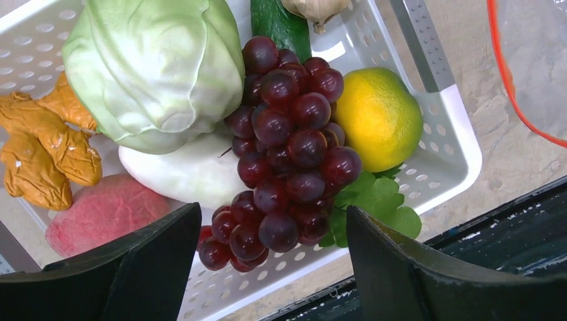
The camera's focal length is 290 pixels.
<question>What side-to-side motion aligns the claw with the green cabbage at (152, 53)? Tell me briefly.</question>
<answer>Roughly 50 millimetres to the left.</answer>
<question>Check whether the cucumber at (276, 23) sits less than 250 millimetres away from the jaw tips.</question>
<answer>Yes</answer>
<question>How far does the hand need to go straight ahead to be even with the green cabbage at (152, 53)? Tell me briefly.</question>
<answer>36 millimetres along the approach axis.</answer>
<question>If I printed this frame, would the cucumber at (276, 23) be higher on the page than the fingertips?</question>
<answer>Yes.</answer>
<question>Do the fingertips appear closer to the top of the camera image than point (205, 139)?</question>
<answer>No.</answer>
